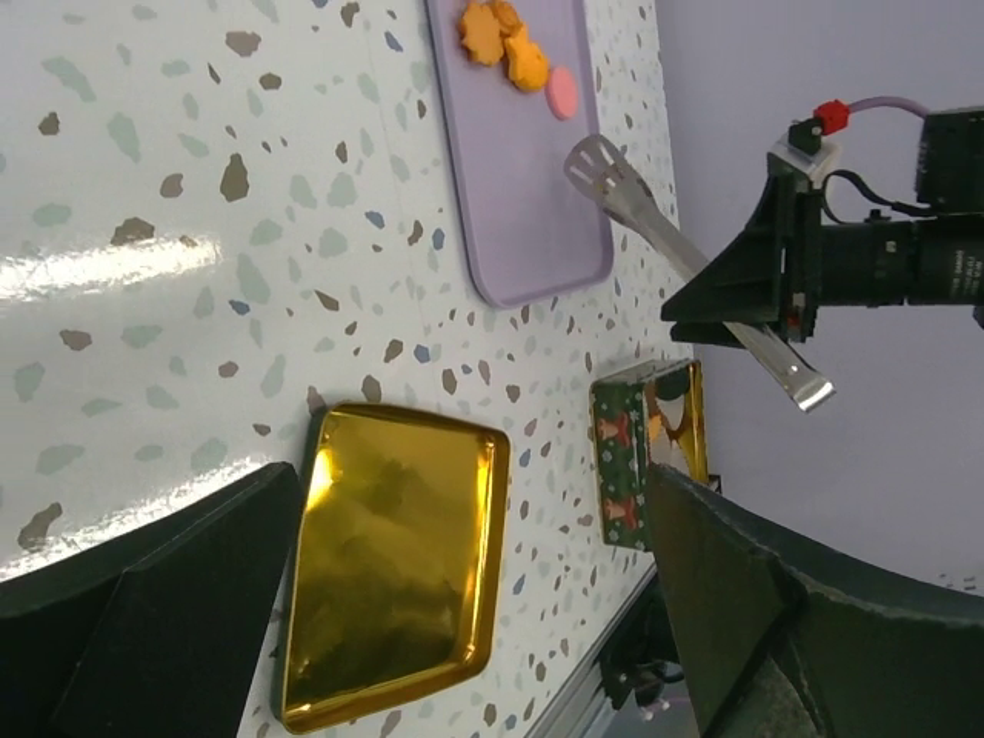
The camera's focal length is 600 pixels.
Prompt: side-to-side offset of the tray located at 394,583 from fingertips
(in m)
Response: 0.059 m to the left

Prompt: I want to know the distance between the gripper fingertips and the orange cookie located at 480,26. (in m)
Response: 0.394 m

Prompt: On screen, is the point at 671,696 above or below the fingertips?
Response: below

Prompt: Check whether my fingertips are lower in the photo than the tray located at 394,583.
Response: no

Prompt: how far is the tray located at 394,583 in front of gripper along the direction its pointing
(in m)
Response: 0.073 m

